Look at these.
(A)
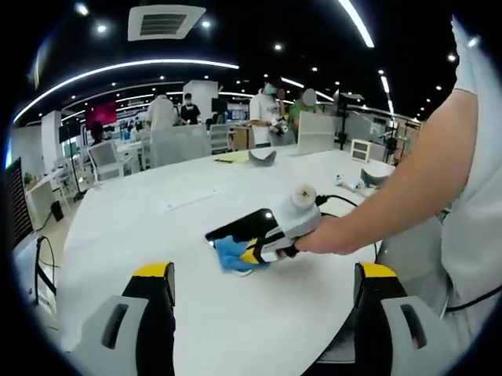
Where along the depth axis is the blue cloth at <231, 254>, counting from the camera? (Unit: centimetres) 33.4 centimeters.
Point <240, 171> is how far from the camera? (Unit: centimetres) 89.0 centimeters.
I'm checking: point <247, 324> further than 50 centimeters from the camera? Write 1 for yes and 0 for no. 0
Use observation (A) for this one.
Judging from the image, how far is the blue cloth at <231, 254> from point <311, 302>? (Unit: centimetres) 19.2 centimeters.
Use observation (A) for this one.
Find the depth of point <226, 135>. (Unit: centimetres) 314.2 centimeters.
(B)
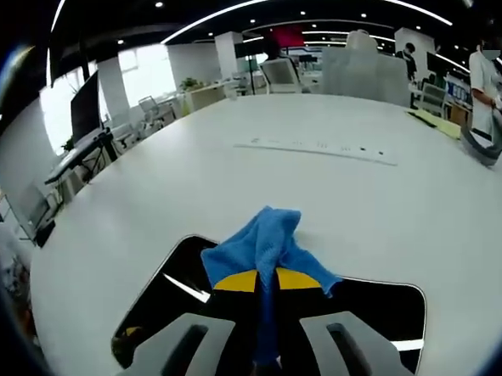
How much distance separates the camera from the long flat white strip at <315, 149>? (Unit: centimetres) 28.2 centimeters.
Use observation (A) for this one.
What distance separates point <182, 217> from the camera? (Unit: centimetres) 48.5 centimeters.
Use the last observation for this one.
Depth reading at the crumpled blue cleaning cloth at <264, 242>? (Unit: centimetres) 12.4 centimeters.
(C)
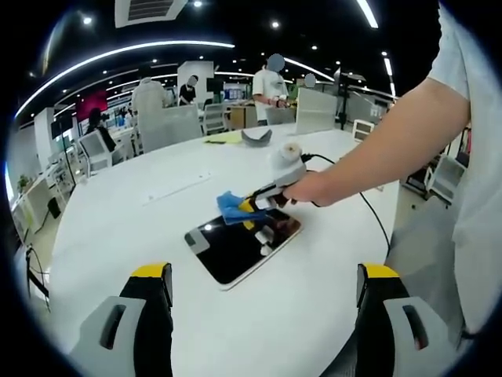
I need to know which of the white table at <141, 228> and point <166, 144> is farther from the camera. Point <166, 144>.
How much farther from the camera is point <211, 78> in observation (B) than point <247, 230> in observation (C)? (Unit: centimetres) 492.3 centimeters.
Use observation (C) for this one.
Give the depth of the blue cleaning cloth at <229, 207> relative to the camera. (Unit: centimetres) 40.6 centimeters.
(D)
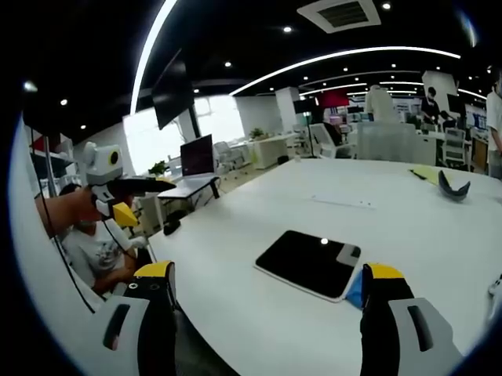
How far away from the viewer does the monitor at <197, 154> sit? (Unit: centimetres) 95.0 centimeters.
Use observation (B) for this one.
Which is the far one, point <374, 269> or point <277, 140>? Point <277, 140>.
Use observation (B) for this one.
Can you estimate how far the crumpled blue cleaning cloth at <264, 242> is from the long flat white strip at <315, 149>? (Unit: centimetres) 21.4 centimeters.
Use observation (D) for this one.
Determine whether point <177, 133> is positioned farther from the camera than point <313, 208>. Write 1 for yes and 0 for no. 1
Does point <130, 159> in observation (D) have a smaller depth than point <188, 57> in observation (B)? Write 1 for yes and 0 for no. 1
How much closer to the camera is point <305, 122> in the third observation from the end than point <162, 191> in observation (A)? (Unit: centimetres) 23.9 centimeters.
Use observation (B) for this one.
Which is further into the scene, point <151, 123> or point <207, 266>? Point <151, 123>.
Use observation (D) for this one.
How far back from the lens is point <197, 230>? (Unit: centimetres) 61.6 centimeters.
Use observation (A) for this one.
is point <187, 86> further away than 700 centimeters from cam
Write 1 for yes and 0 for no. 0
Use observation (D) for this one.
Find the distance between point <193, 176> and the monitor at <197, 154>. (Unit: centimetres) 14.8 centimeters.
